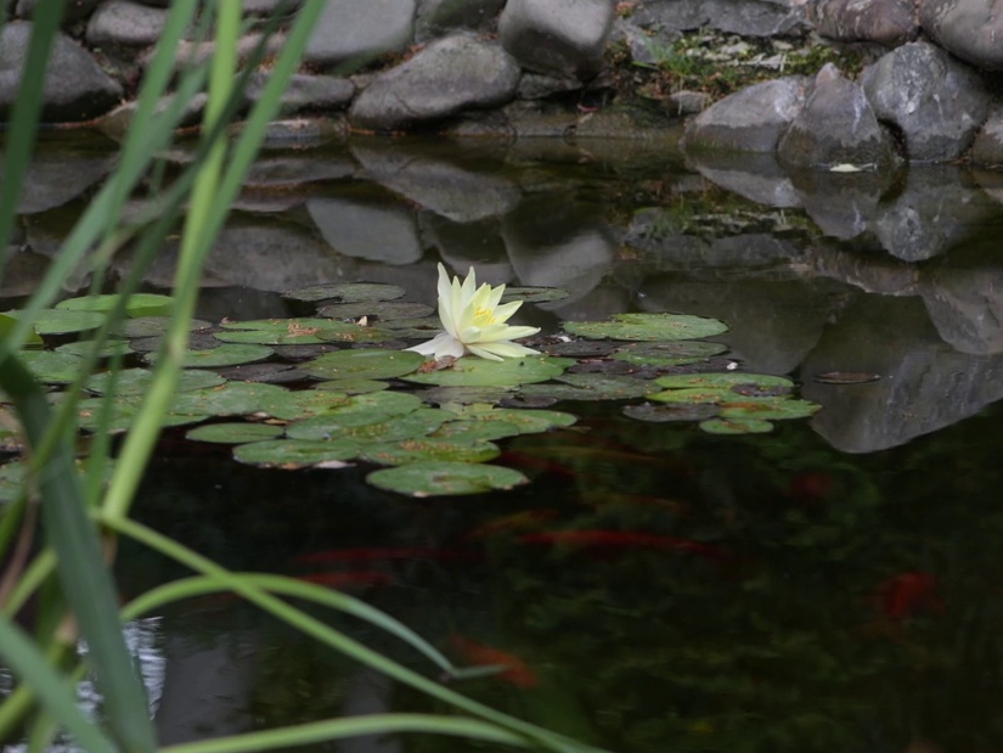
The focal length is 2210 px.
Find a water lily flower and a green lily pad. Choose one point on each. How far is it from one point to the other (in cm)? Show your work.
Water lily flower: pixel (474, 321), depth ≈ 253.3 cm
Green lily pad: pixel (648, 327), depth ≈ 272.2 cm
Difference in the image plane ≈ 22.3 cm
Depth difference = 272.2 - 253.3 = 18.9 cm
Total distance = √(difference in the image plane² + depth difference²) = √(22.3² + 18.9²) = 29.2 cm
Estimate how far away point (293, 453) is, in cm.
226.9
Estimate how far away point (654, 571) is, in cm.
203.1
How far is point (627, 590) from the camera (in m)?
2.00
